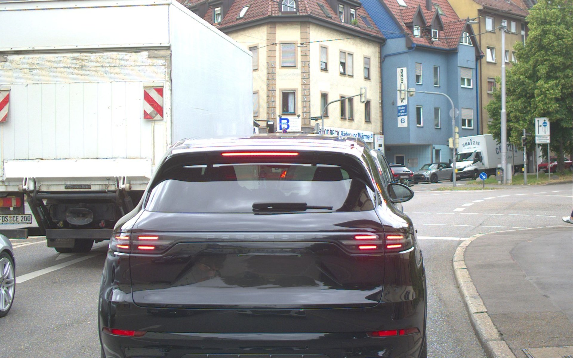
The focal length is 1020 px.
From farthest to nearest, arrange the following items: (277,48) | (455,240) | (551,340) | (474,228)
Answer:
(277,48) > (474,228) > (455,240) > (551,340)

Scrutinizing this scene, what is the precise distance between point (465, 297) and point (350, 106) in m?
66.5

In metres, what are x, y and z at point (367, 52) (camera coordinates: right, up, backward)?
(6.10, 9.04, -75.49)

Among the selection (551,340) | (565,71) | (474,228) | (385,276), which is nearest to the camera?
(385,276)

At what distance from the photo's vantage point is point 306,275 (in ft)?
18.3

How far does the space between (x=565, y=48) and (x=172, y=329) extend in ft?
200

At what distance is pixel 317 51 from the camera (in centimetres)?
6933

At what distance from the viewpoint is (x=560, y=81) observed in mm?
63050

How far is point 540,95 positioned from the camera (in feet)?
213

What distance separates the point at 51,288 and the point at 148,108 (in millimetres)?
2748

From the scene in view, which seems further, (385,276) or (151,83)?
(151,83)

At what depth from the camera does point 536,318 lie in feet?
28.9

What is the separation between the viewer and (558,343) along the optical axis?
7697 mm

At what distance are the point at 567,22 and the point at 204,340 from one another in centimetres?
6223

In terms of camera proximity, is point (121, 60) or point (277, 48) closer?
point (121, 60)

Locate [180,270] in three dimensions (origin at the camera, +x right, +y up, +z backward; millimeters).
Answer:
(-580, -525, -5697)

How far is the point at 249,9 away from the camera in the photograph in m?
72.3

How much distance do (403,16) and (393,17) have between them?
0.89m

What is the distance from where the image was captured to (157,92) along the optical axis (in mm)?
13009

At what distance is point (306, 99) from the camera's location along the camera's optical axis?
69059 millimetres

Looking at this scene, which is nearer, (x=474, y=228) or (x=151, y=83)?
(x=151, y=83)

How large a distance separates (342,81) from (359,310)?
67.1 metres

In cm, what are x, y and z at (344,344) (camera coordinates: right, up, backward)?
(33, -91, -556)
